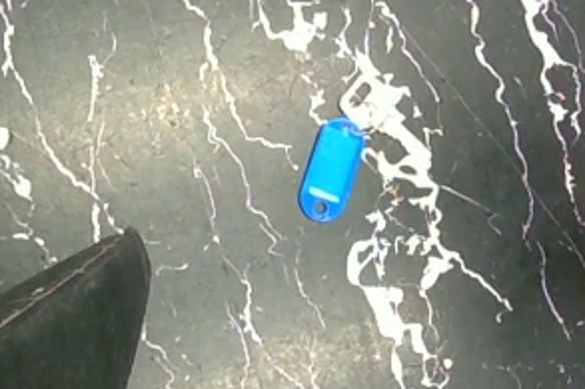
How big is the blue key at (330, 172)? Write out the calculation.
Physical size ≈ 4.8 cm
Edges: (315, 220), (348, 120)
Apparent size = √((348 - 315)² + (220 - 120)²) = 105 px
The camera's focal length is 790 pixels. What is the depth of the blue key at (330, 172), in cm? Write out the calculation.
Distance = focal length · physical size / apparent size = 790 · 4.8 / 105 = 36.1 cm
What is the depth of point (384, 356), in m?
0.364
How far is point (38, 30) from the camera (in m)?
0.317
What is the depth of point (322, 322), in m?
0.354
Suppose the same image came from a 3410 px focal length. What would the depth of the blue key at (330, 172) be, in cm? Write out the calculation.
Distance = focal length · physical size / apparent size = 3410 · 4.8 / 105 = 155.9 cm
